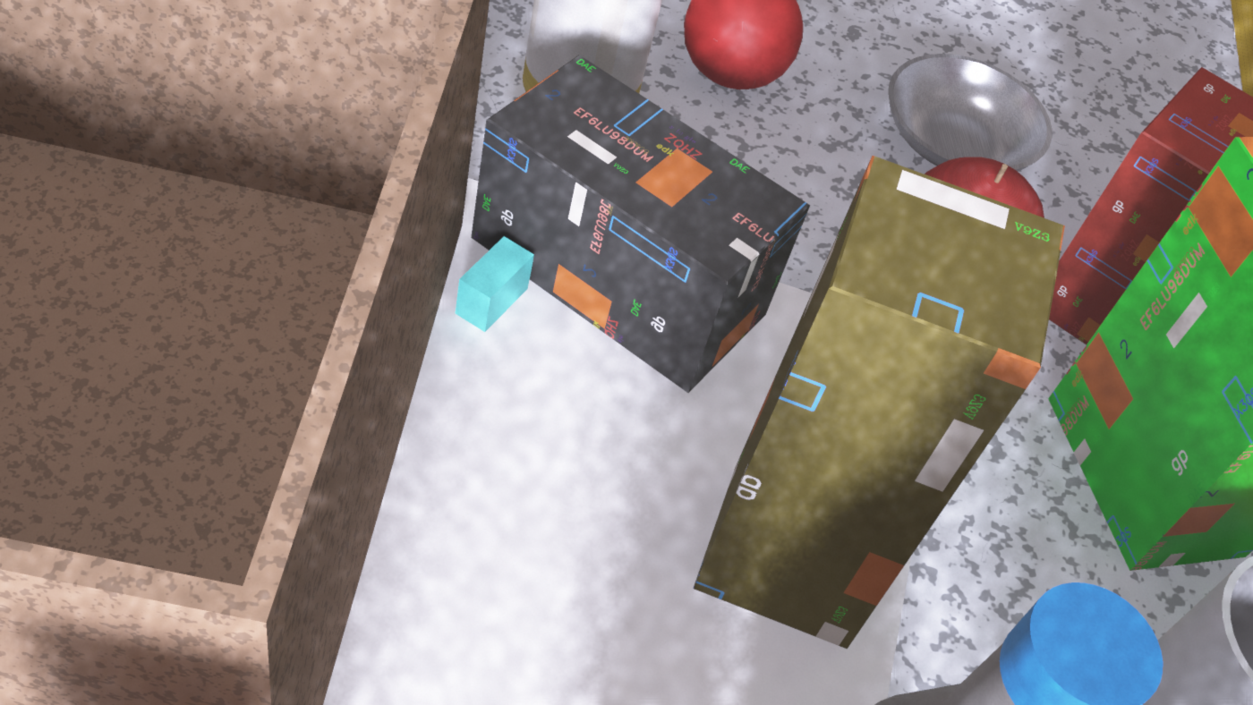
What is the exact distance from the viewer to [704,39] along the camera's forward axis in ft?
2.348

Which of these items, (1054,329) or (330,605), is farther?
(1054,329)

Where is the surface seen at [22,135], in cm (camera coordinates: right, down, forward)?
(-28.0, -10.1, 62.8)

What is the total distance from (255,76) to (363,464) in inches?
8.32

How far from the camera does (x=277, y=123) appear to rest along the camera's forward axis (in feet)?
1.974

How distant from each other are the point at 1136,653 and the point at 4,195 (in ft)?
1.697

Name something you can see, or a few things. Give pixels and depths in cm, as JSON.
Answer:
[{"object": "block", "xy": [493, 284], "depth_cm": 59.8}, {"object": "bowl", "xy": [967, 112], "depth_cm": 76.9}]

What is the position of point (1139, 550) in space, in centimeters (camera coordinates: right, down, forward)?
(22.3, 8.6, 58.9)

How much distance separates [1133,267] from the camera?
0.635 metres

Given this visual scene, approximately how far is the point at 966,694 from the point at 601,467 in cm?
27.3

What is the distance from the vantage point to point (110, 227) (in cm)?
60.6

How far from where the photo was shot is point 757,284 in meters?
0.596

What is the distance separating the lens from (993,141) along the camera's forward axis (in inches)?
29.80

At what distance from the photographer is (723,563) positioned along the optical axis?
1.733 ft

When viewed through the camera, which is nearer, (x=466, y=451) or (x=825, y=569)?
(x=825, y=569)

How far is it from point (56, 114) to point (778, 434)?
0.372 m

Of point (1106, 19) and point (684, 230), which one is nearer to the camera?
point (684, 230)

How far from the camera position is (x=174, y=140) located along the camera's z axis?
2.026 ft
